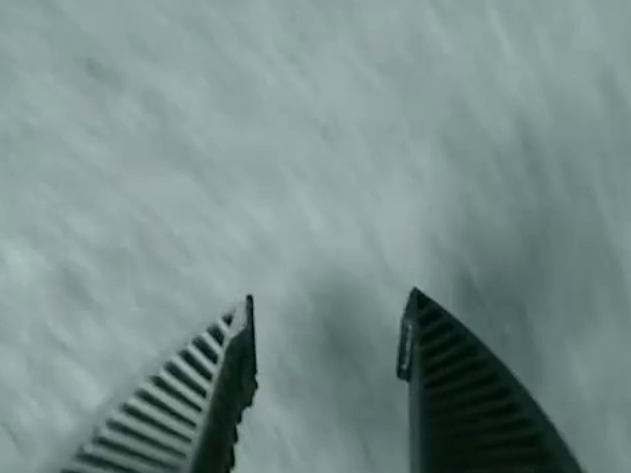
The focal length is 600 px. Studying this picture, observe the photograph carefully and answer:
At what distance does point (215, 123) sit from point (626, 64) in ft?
0.359

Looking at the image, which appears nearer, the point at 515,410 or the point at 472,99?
the point at 515,410

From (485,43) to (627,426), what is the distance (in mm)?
119

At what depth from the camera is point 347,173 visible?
0.162 m

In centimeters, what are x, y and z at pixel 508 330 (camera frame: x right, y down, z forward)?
(5.5, 2.7, 17.1)

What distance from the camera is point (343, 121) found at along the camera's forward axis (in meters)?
0.160

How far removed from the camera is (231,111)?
15.8 cm

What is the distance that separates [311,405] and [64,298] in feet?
0.243

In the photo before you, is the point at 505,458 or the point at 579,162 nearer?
the point at 505,458

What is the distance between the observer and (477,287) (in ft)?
0.553

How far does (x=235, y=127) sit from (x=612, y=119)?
0.101 metres

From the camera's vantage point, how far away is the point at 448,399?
0.318 ft

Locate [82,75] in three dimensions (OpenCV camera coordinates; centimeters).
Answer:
(-5.9, -4.0, 15.4)

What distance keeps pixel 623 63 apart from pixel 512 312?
73mm

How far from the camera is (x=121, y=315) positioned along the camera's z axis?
16.5 centimetres

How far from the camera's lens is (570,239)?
168 mm

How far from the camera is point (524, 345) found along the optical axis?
0.172 meters

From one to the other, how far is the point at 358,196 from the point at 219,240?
0.039m

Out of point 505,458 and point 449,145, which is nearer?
point 505,458

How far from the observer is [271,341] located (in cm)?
16.8

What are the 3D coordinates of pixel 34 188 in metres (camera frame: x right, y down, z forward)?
(-0.073, -0.012, 0.158)
